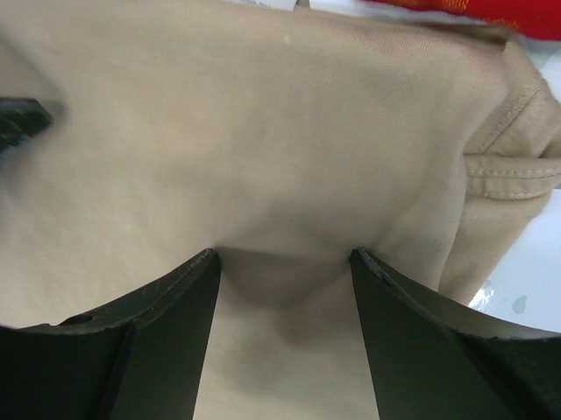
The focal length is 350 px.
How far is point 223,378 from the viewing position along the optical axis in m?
0.170

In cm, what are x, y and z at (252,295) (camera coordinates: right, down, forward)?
(-1.6, 3.7, 15.8)

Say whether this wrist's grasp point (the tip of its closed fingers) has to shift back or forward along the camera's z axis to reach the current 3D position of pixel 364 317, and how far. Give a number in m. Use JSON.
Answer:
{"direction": "back", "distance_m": 0.022}

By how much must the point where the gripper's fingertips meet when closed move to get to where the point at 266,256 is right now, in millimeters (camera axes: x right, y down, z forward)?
(-8, 0, -1)

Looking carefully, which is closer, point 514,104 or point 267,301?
point 514,104

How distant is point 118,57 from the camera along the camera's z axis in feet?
0.458

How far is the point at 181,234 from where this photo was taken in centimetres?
15.3

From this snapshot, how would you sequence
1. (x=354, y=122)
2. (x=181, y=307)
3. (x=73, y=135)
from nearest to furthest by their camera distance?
(x=181, y=307) < (x=354, y=122) < (x=73, y=135)

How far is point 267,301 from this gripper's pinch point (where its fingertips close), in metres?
0.025

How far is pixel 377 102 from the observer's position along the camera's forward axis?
0.125m

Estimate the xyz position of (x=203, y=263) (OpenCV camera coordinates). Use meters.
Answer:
(-0.031, 0.018, 0.126)

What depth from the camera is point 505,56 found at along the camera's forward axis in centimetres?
11.3

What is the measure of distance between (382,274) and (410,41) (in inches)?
3.09

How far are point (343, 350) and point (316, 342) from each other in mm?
13

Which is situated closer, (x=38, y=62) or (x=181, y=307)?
(x=181, y=307)

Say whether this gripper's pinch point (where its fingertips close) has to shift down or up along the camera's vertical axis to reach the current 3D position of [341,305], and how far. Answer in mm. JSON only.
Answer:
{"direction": "down", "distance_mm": 22}

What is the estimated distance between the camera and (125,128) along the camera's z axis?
5.81 inches

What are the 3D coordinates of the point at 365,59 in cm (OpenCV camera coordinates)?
(2.7, -5.4, 11.9)

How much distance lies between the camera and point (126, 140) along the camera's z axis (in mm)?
149

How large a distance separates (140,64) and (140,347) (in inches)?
4.55

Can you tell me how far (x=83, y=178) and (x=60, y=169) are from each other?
1.3cm

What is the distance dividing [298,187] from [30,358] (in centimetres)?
10.4

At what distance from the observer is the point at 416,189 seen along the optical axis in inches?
5.10

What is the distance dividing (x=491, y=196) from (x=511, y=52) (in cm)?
4.9

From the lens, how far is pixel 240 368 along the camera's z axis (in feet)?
0.551

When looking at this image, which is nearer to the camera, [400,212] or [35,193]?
[400,212]

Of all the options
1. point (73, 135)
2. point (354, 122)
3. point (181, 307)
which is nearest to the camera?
point (181, 307)
